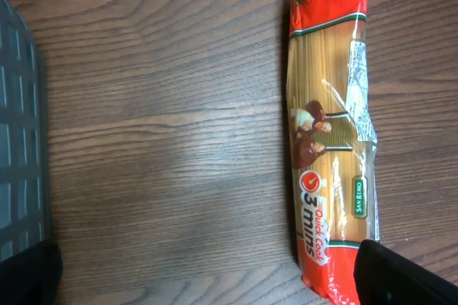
- how far forward along the tool axis is the pasta packet at pixel x=333, y=136 relative to the finger tips
No need to be exact.
- About 137 mm.
- Give the horizontal offset in the image from the fingertips to the pasta packet at pixel x=333, y=136. No need to be exact.
- 105 mm to the right.
